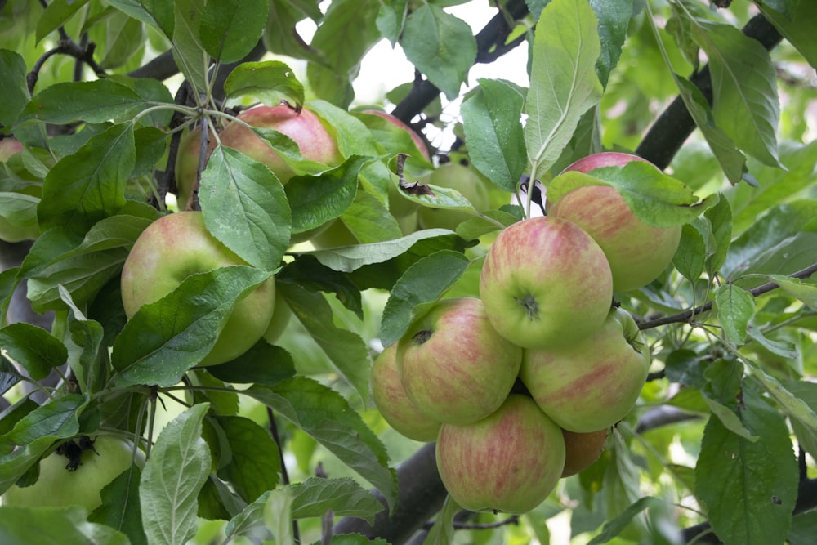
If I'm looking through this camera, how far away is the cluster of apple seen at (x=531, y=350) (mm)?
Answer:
599 mm
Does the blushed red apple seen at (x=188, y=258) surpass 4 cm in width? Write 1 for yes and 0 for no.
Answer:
1
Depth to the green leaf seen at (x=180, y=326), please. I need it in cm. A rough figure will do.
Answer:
59 cm
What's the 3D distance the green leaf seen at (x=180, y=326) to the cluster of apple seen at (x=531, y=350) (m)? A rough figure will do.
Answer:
0.16 m
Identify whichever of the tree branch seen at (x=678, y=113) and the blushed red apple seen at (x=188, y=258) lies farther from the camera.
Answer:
The tree branch
